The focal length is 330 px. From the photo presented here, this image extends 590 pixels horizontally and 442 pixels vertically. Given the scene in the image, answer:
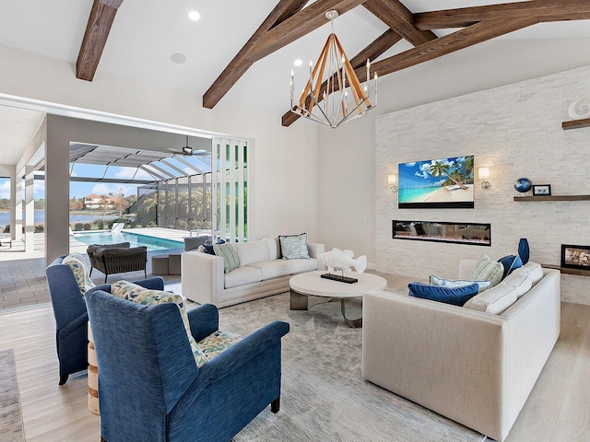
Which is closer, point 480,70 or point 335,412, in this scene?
point 335,412

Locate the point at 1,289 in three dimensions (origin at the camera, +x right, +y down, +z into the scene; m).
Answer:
(-4.64, 1.09, 5.22)

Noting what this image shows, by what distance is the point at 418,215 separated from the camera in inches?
233

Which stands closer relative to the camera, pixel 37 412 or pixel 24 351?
pixel 37 412

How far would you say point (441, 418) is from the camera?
2.03m

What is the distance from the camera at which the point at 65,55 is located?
13.8ft

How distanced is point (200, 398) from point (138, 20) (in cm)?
426

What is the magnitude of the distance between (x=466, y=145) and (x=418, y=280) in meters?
2.40

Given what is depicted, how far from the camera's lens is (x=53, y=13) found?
3.59m

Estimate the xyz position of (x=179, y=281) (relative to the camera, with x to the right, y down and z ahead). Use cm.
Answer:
(-206, 108, 589)

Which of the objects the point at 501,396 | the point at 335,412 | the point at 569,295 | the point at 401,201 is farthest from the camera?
the point at 401,201

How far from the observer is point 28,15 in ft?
11.7

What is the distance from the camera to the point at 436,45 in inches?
185

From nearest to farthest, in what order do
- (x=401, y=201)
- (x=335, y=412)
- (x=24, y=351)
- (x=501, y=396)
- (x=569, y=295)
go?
(x=501, y=396)
(x=335, y=412)
(x=24, y=351)
(x=569, y=295)
(x=401, y=201)

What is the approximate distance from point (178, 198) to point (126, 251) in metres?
6.74

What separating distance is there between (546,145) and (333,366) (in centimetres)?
426

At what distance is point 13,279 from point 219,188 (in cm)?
401

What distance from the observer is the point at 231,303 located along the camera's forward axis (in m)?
4.31

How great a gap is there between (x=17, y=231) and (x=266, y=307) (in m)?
11.2

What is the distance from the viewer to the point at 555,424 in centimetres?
196

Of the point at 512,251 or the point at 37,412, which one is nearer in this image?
the point at 37,412

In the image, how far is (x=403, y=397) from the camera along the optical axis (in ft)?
7.32

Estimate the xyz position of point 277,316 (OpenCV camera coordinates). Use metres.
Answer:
(-0.21, 1.13, 3.91)
